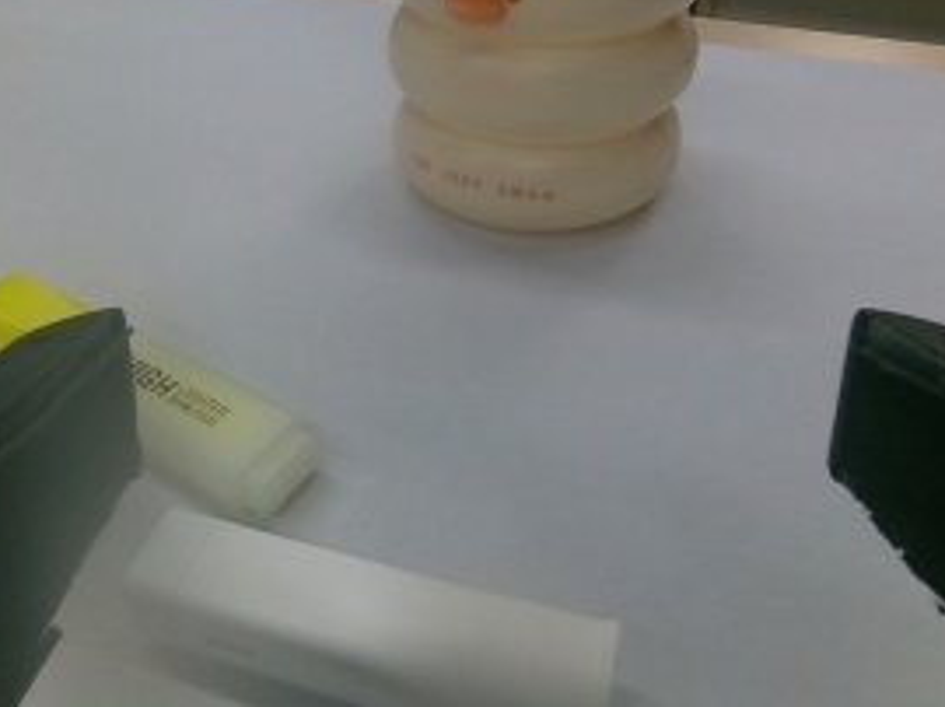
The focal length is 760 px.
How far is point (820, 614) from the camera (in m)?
0.148
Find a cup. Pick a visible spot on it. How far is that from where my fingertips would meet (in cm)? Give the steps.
Where the fingertips would meet: pixel (475, 330), depth ≈ 11.2 cm
Cup: pixel (544, 40), depth ≈ 21.4 cm
Forward = object depth - fingertip depth = 21.4 - 11.2 = 10.2 cm
Right of the fingertips ≈ 2.7 cm
Down from the fingertips ≈ -7.6 cm
Distance = √(forward² + right² + down²) = √(10.2² + 2.7² + (-7.6)²) = 13.0 cm
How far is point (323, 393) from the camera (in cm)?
20.1
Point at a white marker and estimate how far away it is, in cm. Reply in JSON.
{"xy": [376, 631], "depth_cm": 13.8}
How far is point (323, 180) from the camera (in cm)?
29.0
